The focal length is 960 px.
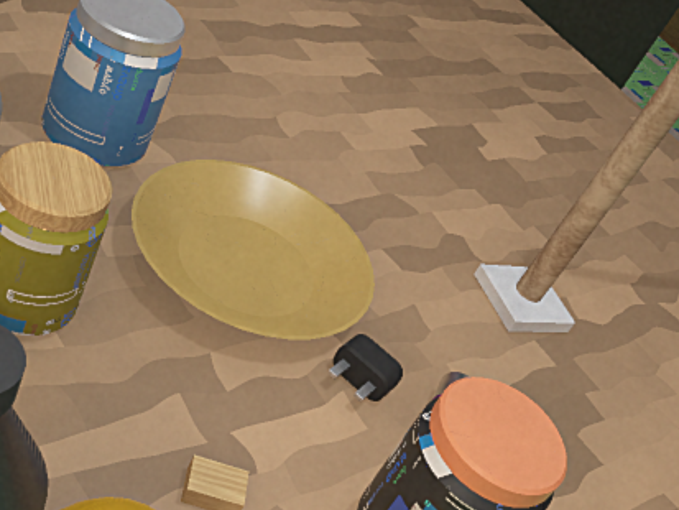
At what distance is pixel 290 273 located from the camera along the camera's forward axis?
68.3cm

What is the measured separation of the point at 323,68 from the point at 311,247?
0.296 meters

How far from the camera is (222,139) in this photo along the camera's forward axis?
78.2 centimetres

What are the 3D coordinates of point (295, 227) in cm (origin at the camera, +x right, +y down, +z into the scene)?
(-3.3, -2.0, 71.7)

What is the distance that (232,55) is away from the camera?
891mm

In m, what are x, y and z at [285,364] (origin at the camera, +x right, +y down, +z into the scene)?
(-0.035, 0.070, 0.620)

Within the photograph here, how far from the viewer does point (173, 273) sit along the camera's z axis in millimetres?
621

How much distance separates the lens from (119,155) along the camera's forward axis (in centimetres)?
68.2

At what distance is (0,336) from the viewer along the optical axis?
285 millimetres

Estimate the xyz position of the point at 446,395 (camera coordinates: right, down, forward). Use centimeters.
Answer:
(5.5, 7.3, 49.9)

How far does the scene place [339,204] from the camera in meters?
0.781

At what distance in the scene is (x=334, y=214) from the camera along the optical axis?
0.723 m

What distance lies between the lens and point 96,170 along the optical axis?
20.79 inches
